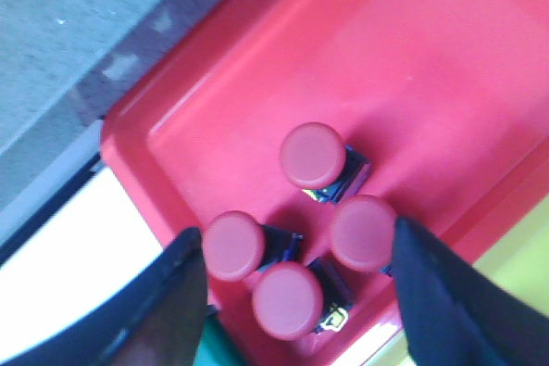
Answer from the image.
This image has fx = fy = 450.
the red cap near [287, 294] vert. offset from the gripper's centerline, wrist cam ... down 9.0 cm
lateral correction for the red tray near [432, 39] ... right
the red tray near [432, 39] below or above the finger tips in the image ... above
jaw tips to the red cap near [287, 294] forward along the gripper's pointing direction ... 9.5 cm
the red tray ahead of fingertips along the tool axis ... 22.8 cm
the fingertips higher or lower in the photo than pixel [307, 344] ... higher
